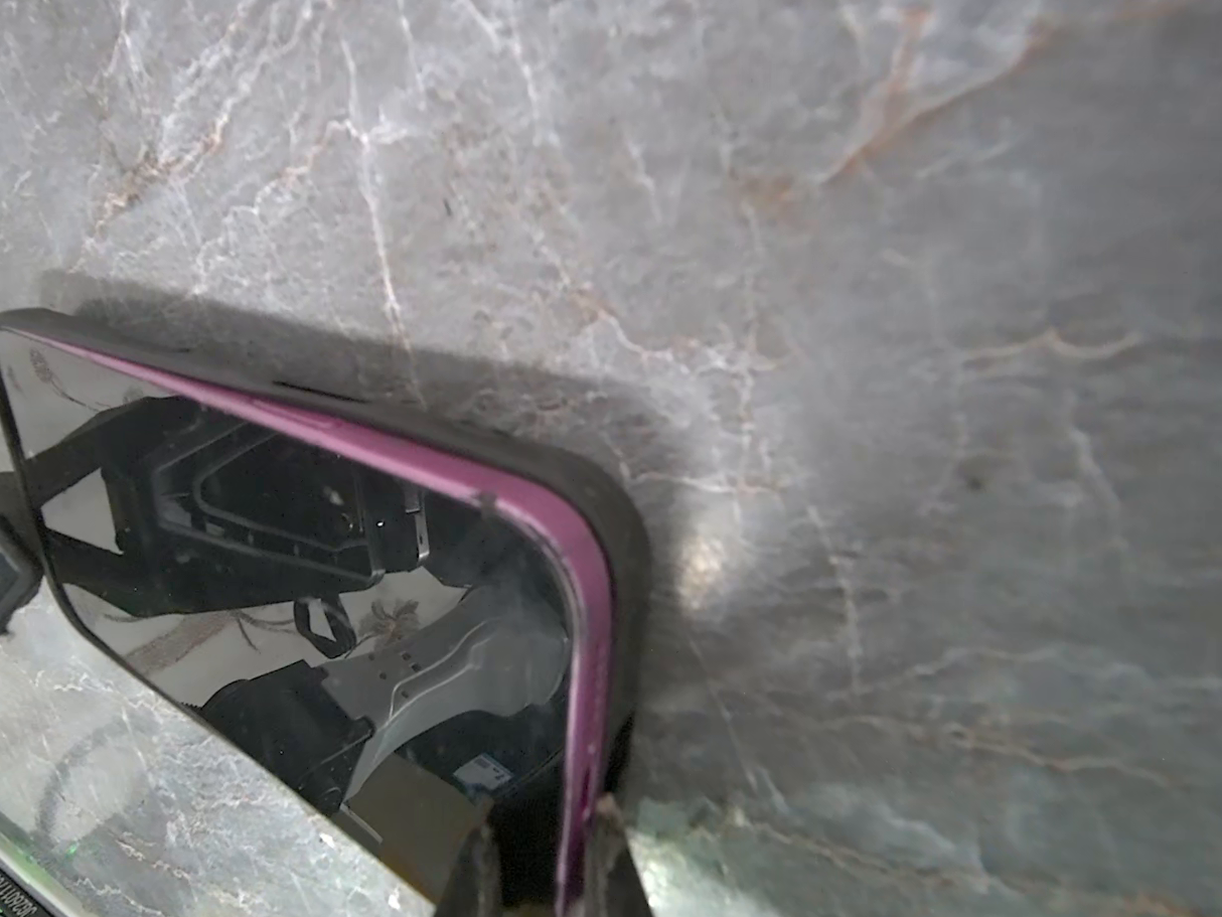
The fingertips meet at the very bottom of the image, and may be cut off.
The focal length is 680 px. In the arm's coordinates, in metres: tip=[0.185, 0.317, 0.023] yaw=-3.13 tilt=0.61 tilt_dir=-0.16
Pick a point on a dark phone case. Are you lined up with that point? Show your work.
Dark phone case: at (626, 544)
Where the gripper would land if lowered straight down: (531, 866)
Error right in the picture ≈ 0.005 m
Error up in the picture ≈ 0.043 m
Picture right, in the arm's axes = (cos(yaw), sin(yaw)) = (cos(-3.13), sin(-3.13)) = (-1.000, -0.012)
Picture up, in the arm's axes = (-sin(yaw), cos(yaw)) = (0.012, -1.000)
Move = error right * picture right + error up * picture up = 0.005 * (-1.000, -0.012) + 0.043 * (0.012, -1.000) = (-0.004, -0.043) m
Goal = tip + move = (0.185, 0.317) + (-0.004, -0.043) = (0.181, 0.274) m
Distance to move = sqrt((-0.004)^2 + (-0.043)^2) = 0.043 m
Lined up (within 0.02 m)? 0.043 >= 0.02, so no
